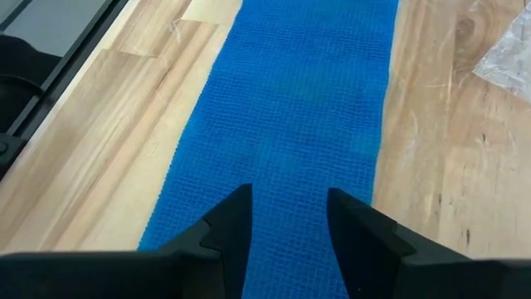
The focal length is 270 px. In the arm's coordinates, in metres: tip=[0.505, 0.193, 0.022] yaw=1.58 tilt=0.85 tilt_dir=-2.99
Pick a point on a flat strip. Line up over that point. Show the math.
Flat strip: at (289, 149)
Where the gripper would land: (295, 207)
Offset right in the image ≈ -0.001 m
Offset up in the image ≈ 0.028 m
Image right, in the arm's axes = (cos(yaw), sin(yaw)) = (cos(1.58), sin(1.58)) = (-0.009, 1.000)
Image up, in the arm's axes = (-sin(yaw), cos(yaw)) = (-1.000, -0.009)
Move = offset right × image right + offset up × image up = -0.001 × (-0.009, 1.000) + 0.028 × (-1.000, -0.009) = (-0.028, -0.001) m
Target = tip + move = (0.505, 0.193) + (-0.028, -0.001) = (0.477, 0.192) m
Distance to move = √((-0.028)² + (-0.001)²) = 0.028 m
Lined up before moving (within 0.02 m)? 0.028 ≥ 0.02, so no
